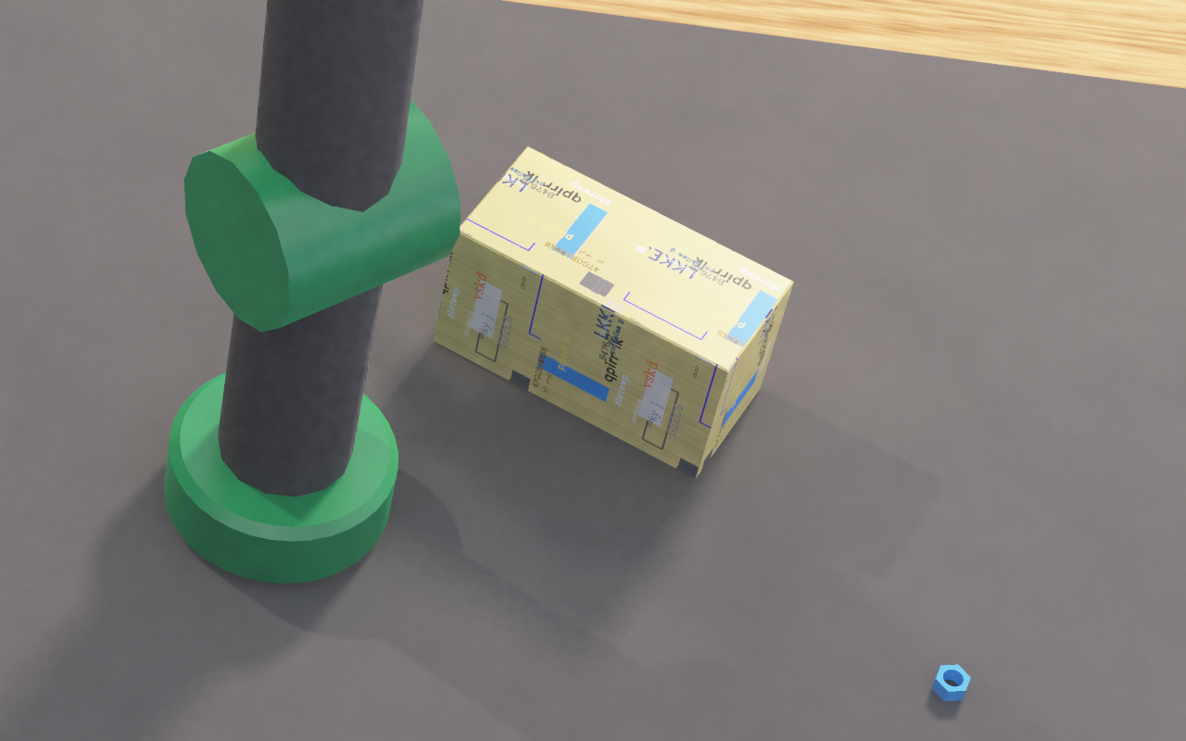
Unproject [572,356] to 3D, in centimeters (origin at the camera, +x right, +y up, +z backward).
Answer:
(-0.9, 0.6, -137.7)

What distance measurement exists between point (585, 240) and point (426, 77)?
0.184 m

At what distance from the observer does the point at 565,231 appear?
137.3 cm

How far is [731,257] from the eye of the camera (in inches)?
54.30

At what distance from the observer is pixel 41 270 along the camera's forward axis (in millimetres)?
1403

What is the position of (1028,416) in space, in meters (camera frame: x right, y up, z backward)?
(0.189, -0.020, -1.444)

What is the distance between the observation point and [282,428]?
1.271 metres

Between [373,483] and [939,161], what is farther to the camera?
[939,161]

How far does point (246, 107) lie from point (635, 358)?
0.795 ft

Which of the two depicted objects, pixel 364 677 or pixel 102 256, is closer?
pixel 364 677

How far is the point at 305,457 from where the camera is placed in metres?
1.284

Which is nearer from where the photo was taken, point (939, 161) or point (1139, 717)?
point (1139, 717)

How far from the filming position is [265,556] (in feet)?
4.260

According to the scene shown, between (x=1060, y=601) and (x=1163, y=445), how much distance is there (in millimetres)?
108

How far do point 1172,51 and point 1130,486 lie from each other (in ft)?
4.894

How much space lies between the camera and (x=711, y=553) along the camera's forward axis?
136.4 centimetres

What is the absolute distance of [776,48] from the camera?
1573 millimetres
